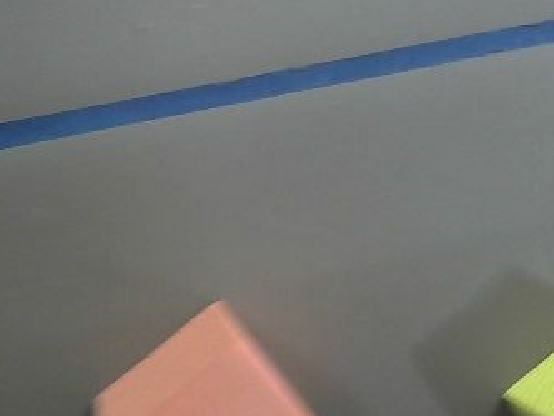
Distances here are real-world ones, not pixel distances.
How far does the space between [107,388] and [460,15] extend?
0.689 feet

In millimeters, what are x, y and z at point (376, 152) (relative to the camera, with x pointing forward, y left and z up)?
(324, -41, 23)

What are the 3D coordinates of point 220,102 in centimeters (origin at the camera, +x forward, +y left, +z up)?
(30.7, 2.3, 4.2)

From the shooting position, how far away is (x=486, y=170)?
0.335 m

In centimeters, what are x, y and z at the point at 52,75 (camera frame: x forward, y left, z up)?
(29.1, 8.6, 5.1)

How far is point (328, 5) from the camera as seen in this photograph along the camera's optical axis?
12.38 inches

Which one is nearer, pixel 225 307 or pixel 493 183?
pixel 225 307

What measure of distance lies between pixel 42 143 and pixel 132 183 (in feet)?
0.124

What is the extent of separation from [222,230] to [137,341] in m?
0.055

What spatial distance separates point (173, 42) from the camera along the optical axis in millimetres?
301

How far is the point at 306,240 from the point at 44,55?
128 mm

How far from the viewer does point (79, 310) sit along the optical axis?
0.981 feet

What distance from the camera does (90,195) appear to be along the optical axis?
29.7 cm

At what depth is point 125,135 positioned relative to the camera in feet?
0.980

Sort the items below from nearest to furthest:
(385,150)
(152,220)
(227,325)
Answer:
(227,325) < (152,220) < (385,150)

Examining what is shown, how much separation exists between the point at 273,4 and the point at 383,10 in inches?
1.84

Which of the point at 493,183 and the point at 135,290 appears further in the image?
the point at 493,183

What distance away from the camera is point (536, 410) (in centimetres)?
32.0

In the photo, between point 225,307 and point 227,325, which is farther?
point 225,307

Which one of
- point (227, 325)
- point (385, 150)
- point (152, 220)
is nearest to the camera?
point (227, 325)

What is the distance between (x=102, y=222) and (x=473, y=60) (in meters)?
0.169

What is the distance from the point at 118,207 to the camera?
11.81 inches

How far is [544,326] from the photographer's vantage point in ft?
1.133
